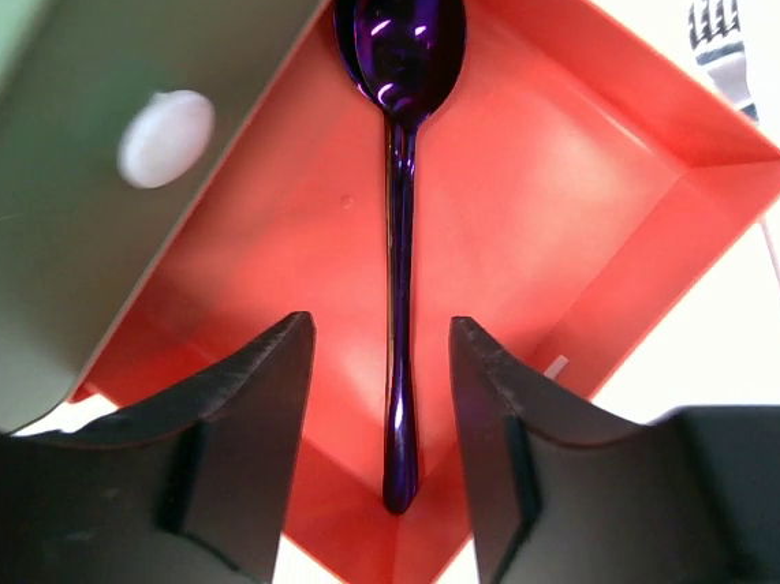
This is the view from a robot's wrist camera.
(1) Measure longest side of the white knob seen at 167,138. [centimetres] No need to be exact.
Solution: 2cm
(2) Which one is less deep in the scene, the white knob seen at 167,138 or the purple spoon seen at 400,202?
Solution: The white knob
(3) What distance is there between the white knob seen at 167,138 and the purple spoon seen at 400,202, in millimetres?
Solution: 114mm
